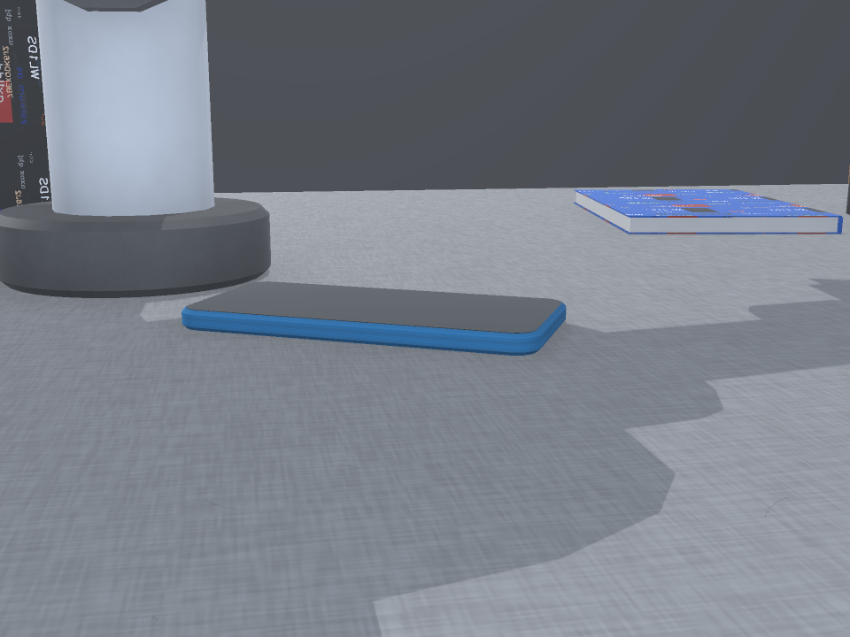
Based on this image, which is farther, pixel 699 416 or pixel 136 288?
pixel 136 288

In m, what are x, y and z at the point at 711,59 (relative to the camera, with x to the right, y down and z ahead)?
(0.359, -0.325, 1.225)

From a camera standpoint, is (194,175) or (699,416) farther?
(194,175)

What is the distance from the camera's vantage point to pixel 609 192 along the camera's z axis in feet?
2.81

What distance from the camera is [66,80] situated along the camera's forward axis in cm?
45.5

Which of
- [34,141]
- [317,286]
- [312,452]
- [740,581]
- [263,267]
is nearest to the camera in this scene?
[740,581]

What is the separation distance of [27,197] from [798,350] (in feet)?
1.62

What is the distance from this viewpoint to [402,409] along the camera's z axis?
11.22 inches

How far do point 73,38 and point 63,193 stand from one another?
7.3cm

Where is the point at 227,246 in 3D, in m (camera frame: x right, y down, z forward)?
(-0.094, -0.035, 0.468)

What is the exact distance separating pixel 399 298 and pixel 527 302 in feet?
0.17

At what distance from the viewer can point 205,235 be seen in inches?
18.00

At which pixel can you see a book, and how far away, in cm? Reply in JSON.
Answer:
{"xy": [703, 212], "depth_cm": 69.4}

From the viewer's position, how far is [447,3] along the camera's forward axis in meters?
1.15

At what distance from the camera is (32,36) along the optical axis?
2.059 ft

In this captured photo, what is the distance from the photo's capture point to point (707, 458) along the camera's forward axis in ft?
0.81

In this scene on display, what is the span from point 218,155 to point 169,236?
0.72 metres

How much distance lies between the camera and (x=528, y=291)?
466 millimetres
